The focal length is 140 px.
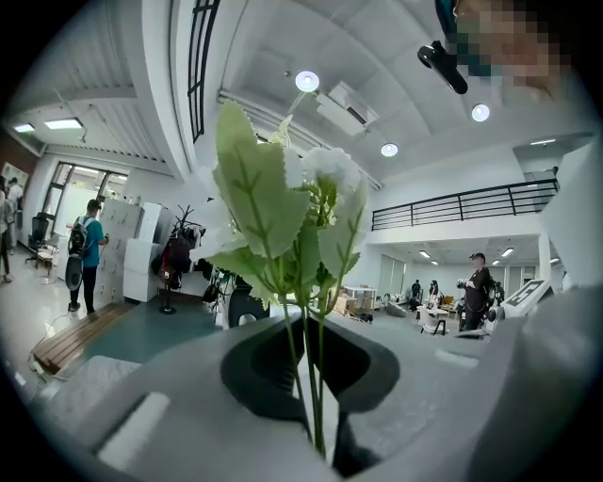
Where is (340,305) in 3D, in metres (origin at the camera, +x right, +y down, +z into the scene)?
(0.973, 1.623, 3.491)

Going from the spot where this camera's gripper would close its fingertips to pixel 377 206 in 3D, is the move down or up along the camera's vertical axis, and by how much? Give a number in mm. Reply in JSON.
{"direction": "up", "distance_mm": 1463}

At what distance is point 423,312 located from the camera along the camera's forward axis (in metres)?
1.755

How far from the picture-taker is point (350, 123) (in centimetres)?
310.5

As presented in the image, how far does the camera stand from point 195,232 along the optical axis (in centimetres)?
215.3

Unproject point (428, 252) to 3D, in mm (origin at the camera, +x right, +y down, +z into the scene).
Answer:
(4765, 353, 4416)

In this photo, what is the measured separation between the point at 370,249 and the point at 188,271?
5346 mm

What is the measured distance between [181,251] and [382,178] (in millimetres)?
6464

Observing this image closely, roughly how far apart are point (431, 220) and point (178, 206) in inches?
244.39

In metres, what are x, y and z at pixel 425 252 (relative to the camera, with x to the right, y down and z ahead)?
(4.639, 0.352, 4.447)

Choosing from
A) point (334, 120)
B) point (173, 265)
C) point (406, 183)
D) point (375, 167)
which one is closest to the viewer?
point (173, 265)

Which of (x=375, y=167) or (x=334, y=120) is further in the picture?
(x=375, y=167)

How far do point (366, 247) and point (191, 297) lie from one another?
5178 mm

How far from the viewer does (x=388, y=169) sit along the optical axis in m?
4.712

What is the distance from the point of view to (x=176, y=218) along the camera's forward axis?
217.5 centimetres

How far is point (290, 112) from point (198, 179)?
9.835ft

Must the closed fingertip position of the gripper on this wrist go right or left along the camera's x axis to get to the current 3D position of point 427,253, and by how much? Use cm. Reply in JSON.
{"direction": "right", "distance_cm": 477.4}

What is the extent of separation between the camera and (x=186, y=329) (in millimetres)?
1401

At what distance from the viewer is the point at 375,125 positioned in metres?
3.498

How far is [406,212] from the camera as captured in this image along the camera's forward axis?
3.966 metres

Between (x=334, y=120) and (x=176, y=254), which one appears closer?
(x=176, y=254)

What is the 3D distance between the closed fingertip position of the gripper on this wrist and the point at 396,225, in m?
5.163

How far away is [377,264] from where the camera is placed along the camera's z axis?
5.231 metres

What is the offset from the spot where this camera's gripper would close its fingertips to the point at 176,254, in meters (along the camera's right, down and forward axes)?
(-1.812, 0.105, 1.528)

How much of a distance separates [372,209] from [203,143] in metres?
5.698

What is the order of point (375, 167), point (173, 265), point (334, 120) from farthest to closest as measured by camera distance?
point (375, 167), point (334, 120), point (173, 265)

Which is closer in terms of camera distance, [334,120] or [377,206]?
[334,120]
